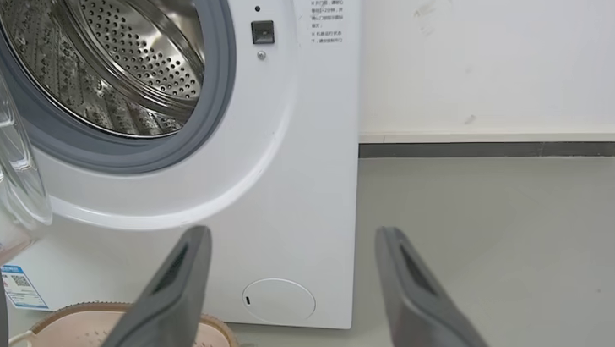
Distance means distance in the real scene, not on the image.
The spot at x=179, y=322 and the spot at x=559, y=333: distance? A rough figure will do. ~76cm
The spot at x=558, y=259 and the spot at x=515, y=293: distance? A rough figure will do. ~13cm
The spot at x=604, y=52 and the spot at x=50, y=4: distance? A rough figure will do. ~114cm
